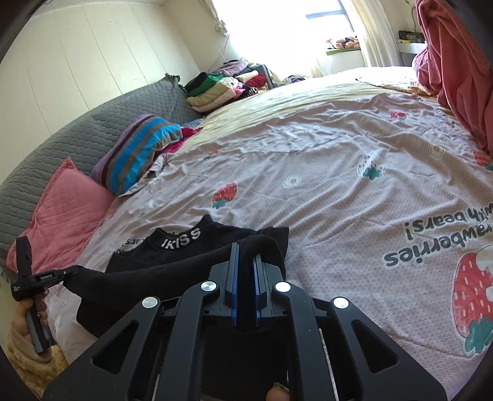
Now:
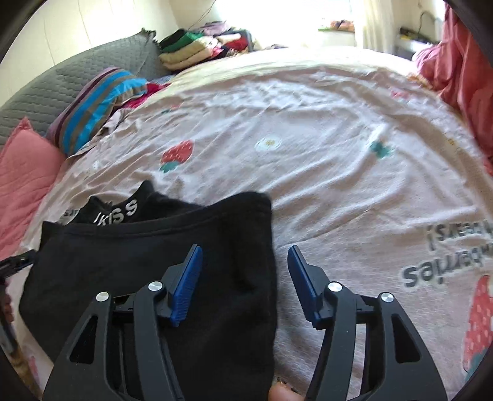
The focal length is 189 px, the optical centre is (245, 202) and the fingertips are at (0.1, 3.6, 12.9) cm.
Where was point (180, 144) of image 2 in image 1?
[226, 186]
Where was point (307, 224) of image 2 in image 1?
[317, 233]
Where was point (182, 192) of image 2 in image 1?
[234, 221]
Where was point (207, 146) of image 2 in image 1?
[247, 187]
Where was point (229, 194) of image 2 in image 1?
[266, 221]
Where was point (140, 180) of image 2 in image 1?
[198, 215]
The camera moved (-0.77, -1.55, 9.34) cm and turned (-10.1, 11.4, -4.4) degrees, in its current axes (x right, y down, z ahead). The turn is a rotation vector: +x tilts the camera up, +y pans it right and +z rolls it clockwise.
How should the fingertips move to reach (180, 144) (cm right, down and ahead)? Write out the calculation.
Same point in image 1: (226, 186)
Lens distortion: small
Without the rotation = (226, 186) rotated by (10.1, -11.4, 4.4) degrees = (188, 147)
Shift in x = 188 - 180 = 8 px, too small to triangulate
Depth by eye: about 30.1 cm
Right of the camera: about -11.2 cm
Down from the camera: about -10.0 cm
From the fingertips = (right, down, depth) - fingertips = (-11.2, -10.0, 30.1) - (0.1, 3.6, 12.9) = (-11.3, -13.6, 17.2) cm
Would the fingertips close on that exact spot? no
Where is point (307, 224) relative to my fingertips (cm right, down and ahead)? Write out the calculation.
Same point in image 1: (317, 233)
Lens distortion: too large to triangulate
Depth by eye: about 15.2 cm
Right of the camera: about 5.2 cm
Down from the camera: about 1.9 cm
From the fingertips = (right, down, depth) - fingertips = (5.2, 1.9, 15.2) - (0.1, 3.6, 12.9) = (5.1, -1.7, 2.3) cm
Would the fingertips close on that exact spot? no
